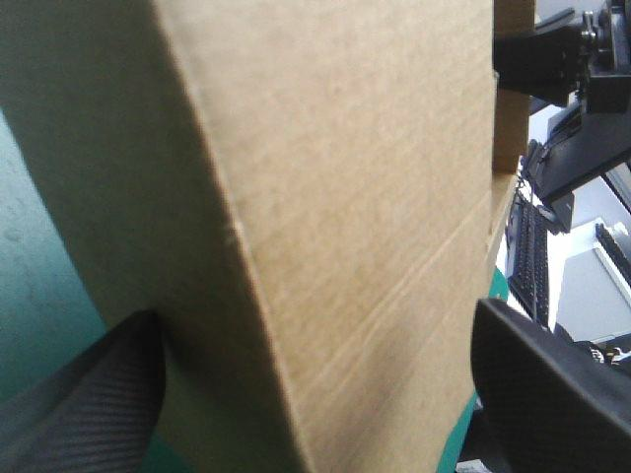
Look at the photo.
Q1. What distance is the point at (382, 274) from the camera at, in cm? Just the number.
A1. 13.1

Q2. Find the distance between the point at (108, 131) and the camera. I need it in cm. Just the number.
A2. 9.4

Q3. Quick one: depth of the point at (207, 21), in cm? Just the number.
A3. 7.5

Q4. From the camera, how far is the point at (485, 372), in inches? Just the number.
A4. 4.4

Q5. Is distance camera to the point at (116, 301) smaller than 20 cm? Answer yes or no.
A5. yes

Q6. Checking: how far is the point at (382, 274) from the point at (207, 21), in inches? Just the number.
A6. 3.2

